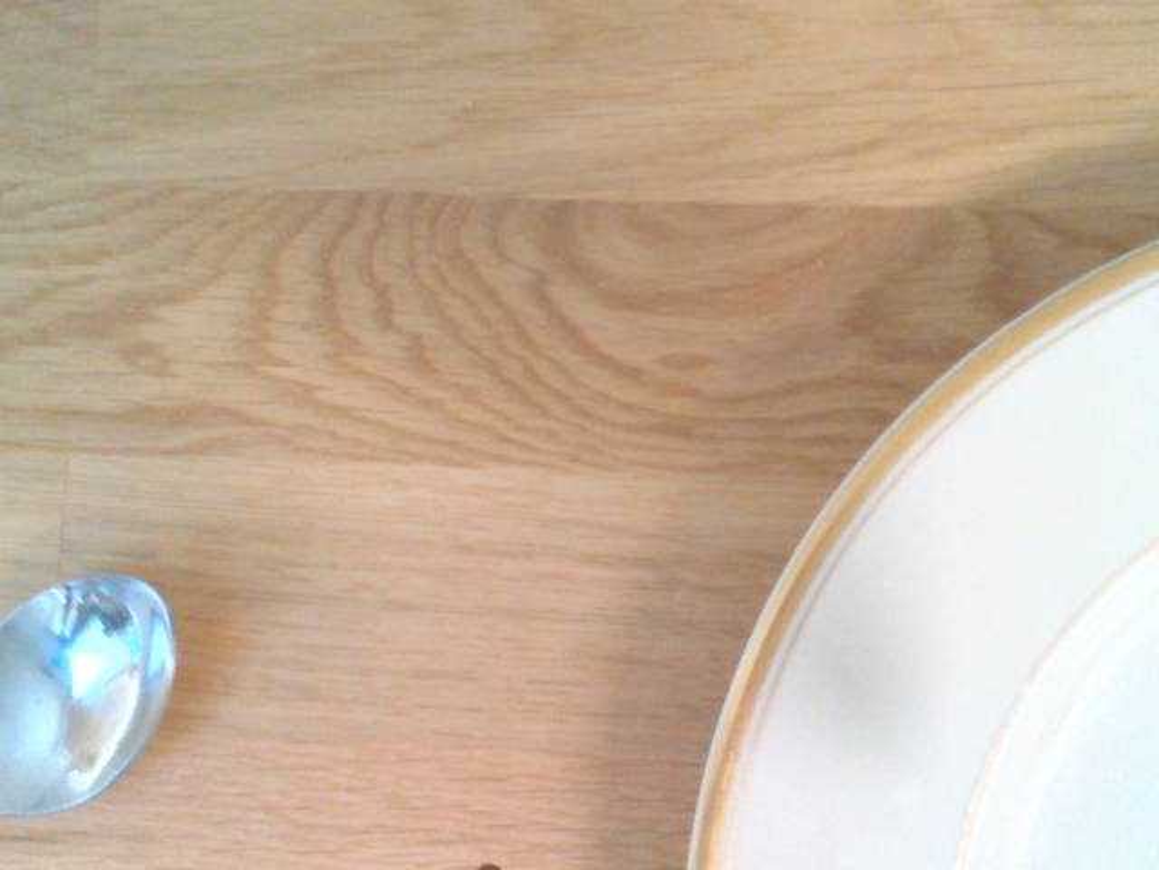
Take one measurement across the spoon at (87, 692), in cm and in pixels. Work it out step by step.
Real size ≈ 3.7 cm
Endpoints: (87, 579), (87, 800)
Size in the image = 800 - 579 = 221 px
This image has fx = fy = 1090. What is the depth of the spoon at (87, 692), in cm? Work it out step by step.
Depth = focal length * real size / size in the image = 1090 * 3.7 / 221 = 18.2 cm
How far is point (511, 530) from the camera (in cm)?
19.7
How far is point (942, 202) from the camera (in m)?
0.199
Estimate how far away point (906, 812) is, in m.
0.175
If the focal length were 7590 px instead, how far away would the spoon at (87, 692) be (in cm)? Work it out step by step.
Depth = focal length * real size / size in the image = 7590 * 3.7 / 221 = 127.1 cm
